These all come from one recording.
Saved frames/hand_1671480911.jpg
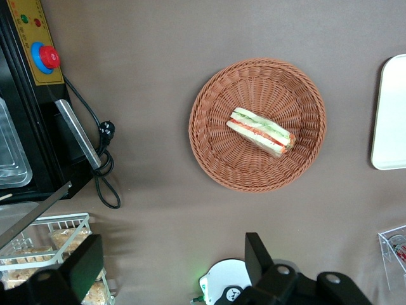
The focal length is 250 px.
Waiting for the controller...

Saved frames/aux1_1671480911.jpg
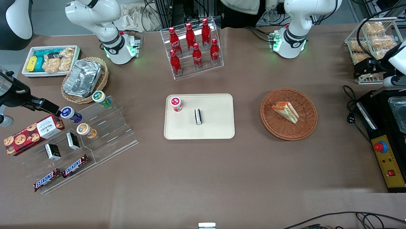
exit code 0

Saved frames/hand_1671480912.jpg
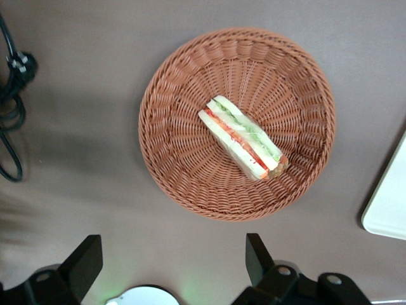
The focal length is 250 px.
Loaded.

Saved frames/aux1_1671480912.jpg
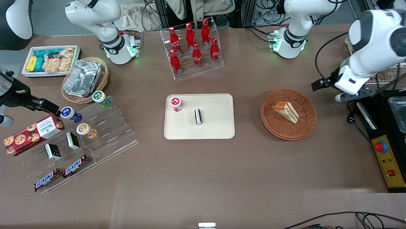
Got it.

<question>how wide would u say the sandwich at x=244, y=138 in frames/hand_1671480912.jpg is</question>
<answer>5.6 cm.</answer>
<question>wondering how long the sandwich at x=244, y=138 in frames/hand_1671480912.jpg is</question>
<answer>15.1 cm.</answer>
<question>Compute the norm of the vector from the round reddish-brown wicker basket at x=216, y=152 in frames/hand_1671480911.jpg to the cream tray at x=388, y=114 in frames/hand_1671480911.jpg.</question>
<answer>40.8 cm.</answer>
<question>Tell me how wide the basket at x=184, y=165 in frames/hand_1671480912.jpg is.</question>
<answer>28.9 cm.</answer>
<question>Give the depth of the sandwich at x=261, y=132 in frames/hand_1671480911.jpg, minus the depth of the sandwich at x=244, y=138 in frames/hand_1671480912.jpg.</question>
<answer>15.8 cm.</answer>
